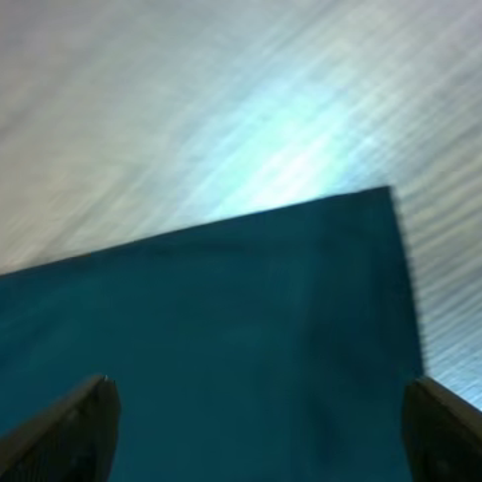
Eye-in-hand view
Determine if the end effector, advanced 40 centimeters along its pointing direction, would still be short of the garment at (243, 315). No
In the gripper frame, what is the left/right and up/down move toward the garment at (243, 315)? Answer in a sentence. The sideways and vertical offset from the gripper's axis to the garment at (243, 315) is 1.1 centimeters to the left and 9.1 centimeters down.
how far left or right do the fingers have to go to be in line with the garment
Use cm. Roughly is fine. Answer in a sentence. Centering the tool tip on the garment calls for a sideways translation of 1 centimeter to the left.
